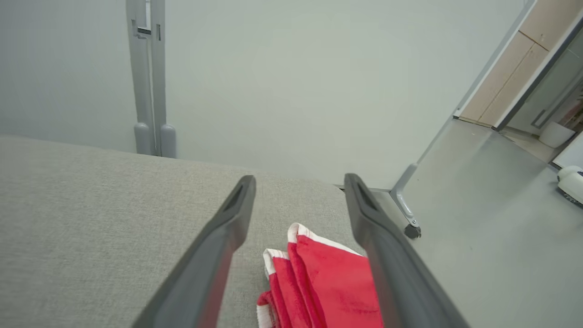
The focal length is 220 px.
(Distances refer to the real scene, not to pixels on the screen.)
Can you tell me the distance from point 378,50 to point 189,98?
1.700ft

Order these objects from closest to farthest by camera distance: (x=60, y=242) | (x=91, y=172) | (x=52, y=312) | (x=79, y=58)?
(x=52, y=312) < (x=60, y=242) < (x=91, y=172) < (x=79, y=58)

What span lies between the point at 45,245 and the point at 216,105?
481 mm

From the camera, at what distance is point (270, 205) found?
33.1 cm

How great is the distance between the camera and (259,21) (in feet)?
1.68

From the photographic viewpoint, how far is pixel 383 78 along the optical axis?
64.4 cm

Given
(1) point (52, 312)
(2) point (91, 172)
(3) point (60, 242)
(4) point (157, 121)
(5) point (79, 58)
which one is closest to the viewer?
(1) point (52, 312)

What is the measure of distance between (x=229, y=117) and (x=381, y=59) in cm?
45.2

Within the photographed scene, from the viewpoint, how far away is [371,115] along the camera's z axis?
705mm

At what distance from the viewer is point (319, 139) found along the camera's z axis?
2.402 ft

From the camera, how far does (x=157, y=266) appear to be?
0.713ft

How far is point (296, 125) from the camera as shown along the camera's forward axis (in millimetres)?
692

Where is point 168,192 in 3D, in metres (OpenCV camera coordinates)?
(-0.159, 0.037, 0.290)

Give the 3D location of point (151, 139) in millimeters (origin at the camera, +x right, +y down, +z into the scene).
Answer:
(-397, -68, 638)

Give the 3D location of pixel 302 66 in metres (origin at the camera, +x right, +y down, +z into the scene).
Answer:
(0.031, -0.254, 0.591)

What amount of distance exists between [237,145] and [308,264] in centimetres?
53.4

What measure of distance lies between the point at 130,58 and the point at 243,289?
569 mm

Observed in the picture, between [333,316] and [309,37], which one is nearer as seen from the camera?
[333,316]

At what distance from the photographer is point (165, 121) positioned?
24.18 inches

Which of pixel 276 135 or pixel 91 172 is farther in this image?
pixel 276 135

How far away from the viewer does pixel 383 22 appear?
55.3cm

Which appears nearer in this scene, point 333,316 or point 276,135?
point 333,316

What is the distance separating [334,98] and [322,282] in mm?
549
